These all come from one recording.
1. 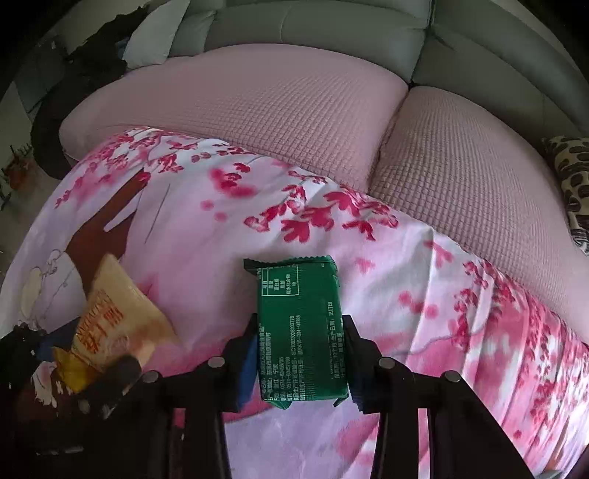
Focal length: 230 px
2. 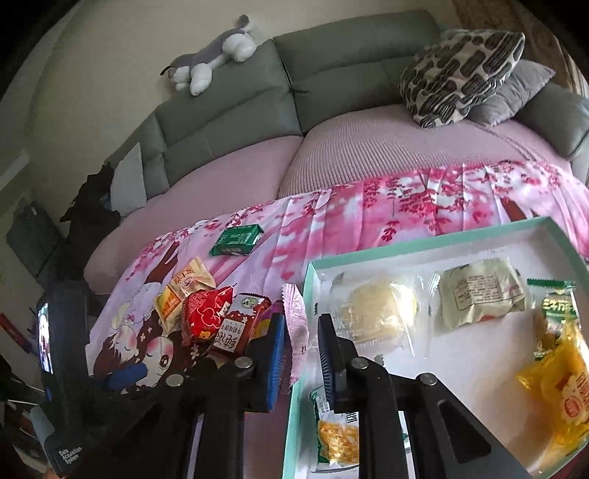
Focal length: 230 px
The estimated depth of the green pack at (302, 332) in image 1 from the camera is 3.8 inches.
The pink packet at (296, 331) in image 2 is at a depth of 5.3 inches.
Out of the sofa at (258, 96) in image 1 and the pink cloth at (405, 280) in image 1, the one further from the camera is the sofa.
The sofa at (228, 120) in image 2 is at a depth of 32.9 inches.
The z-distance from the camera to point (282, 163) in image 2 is 24.6 inches.
